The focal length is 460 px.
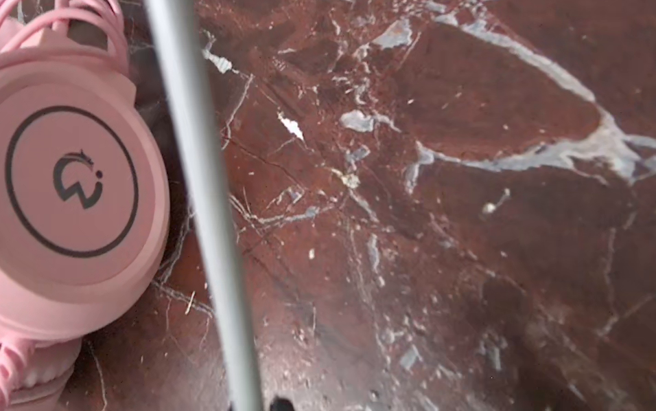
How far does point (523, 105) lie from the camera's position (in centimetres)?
14.8

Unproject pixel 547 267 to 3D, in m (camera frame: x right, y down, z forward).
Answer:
(0.058, 0.015, 0.140)

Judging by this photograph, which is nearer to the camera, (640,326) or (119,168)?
(640,326)

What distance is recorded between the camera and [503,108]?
0.150m

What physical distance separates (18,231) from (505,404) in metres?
0.148

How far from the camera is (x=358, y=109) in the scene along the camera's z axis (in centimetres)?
17.1

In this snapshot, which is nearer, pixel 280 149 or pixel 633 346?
pixel 633 346

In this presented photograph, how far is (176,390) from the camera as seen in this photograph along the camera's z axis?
187 mm

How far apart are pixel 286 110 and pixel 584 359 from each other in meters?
0.119

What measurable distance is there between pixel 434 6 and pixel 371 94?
0.035 metres

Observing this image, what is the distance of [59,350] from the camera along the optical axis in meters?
0.173

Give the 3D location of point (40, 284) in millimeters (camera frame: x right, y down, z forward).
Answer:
(-89, 23, 134)

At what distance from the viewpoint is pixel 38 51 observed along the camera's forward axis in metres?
0.147

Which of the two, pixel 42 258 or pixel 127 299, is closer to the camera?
pixel 42 258

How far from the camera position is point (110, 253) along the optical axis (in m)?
0.160

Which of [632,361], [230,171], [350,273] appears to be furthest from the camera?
[230,171]

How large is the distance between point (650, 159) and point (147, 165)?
0.166 m

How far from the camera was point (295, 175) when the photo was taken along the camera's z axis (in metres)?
0.178

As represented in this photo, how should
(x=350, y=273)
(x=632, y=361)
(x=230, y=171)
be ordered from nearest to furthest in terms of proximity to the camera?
(x=632, y=361), (x=350, y=273), (x=230, y=171)

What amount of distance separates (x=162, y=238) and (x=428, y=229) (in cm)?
10.2

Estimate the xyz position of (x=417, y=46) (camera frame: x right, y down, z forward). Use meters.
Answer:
(0.030, -0.053, 0.164)

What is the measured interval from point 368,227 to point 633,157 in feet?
0.243

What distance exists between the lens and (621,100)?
0.138m
